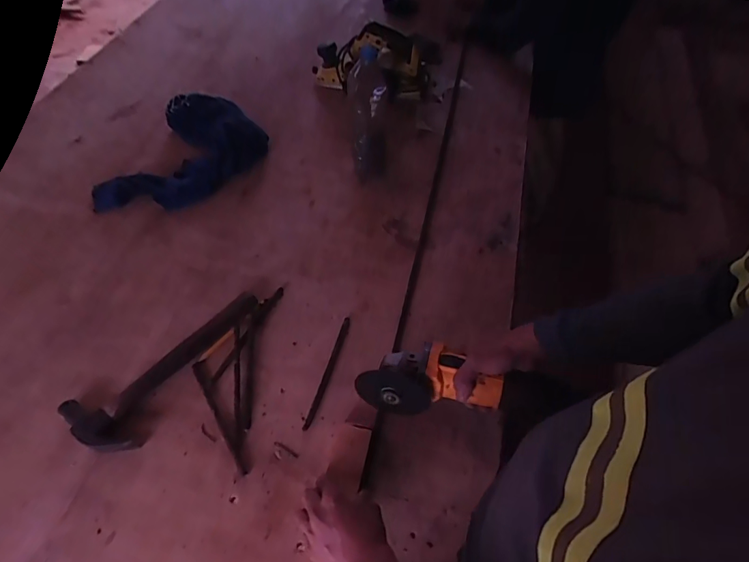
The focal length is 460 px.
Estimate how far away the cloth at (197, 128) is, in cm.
96.7
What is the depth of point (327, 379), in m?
0.726
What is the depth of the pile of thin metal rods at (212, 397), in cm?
72.2
